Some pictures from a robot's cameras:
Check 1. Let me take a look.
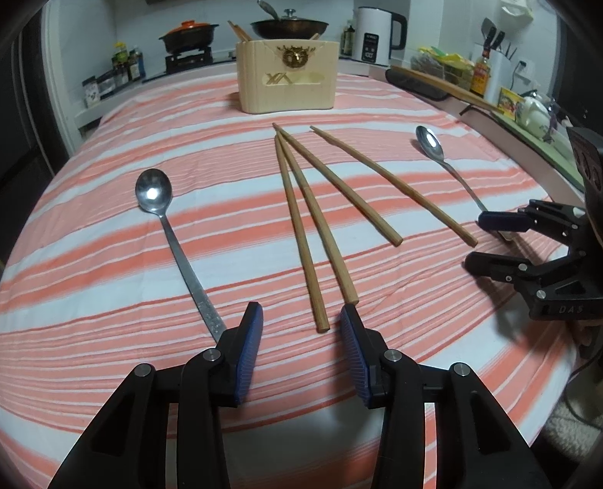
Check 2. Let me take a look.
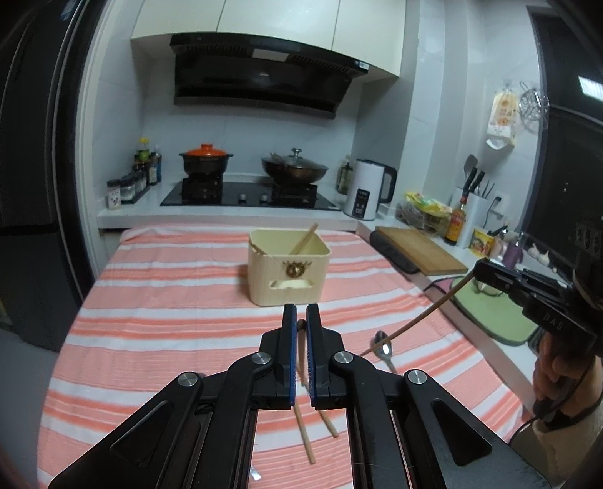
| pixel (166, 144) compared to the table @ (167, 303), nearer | table @ (167, 303) |
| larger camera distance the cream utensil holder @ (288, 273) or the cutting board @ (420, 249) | cutting board |
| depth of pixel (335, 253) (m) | 0.77 |
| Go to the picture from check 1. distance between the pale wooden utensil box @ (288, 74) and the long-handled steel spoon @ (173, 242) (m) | 0.30 |
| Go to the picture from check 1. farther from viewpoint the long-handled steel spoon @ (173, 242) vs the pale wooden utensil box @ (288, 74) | pale wooden utensil box |
